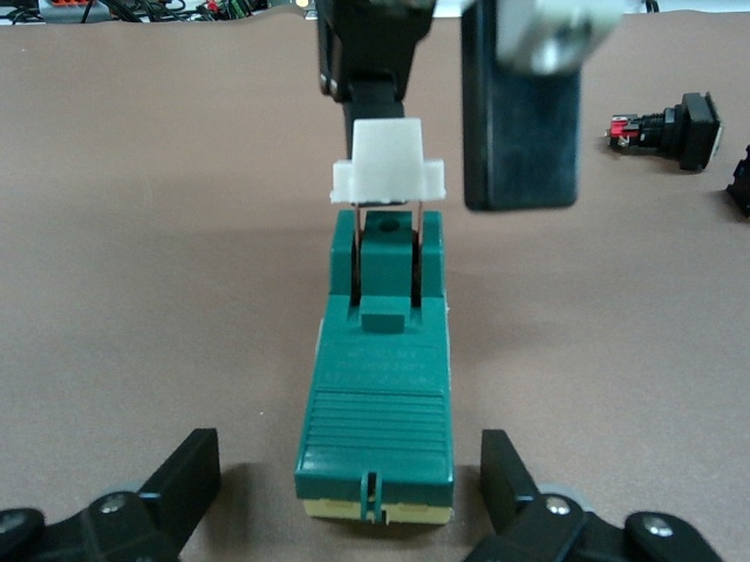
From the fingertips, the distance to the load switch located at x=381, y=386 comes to 43 mm.
